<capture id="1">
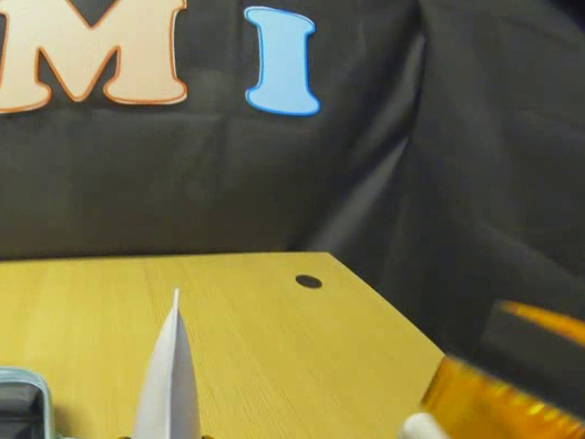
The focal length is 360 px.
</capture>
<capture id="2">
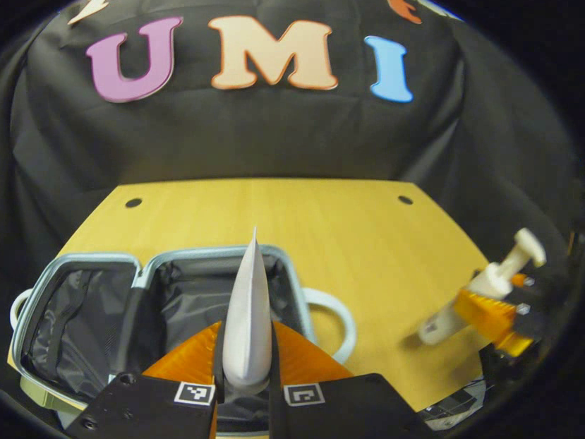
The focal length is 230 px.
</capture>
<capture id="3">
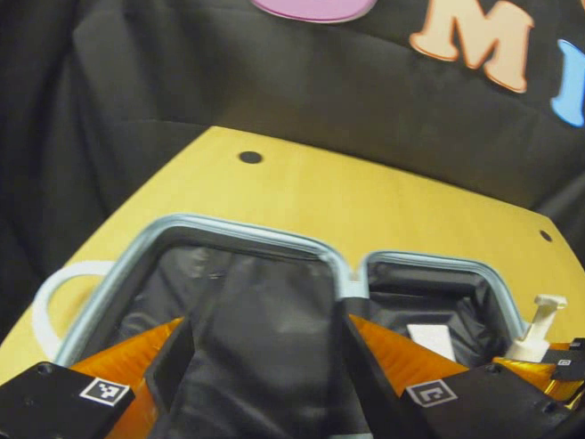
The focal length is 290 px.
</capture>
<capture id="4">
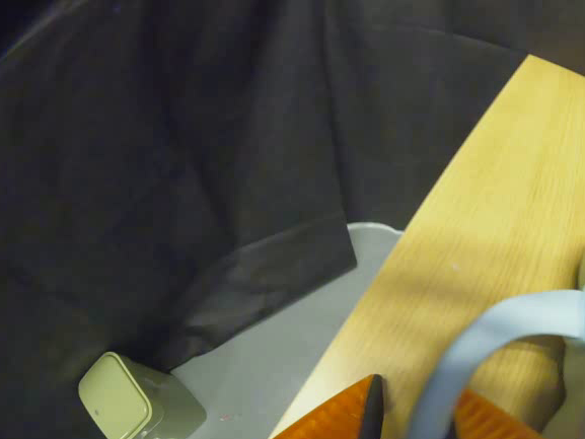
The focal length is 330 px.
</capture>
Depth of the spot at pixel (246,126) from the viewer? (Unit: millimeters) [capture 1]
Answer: 664
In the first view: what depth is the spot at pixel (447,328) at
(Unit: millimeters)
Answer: 833
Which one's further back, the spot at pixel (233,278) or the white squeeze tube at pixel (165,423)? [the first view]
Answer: spot at pixel (233,278)
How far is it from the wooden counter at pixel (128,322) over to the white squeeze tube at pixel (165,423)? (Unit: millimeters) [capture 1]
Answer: 406
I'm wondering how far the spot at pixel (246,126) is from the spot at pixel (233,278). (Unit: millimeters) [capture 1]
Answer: 331
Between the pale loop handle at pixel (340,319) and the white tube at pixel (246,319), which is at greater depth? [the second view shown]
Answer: pale loop handle
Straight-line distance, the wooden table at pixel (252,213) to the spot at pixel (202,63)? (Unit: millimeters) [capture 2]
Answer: 476
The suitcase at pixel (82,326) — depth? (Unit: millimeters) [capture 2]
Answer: 192
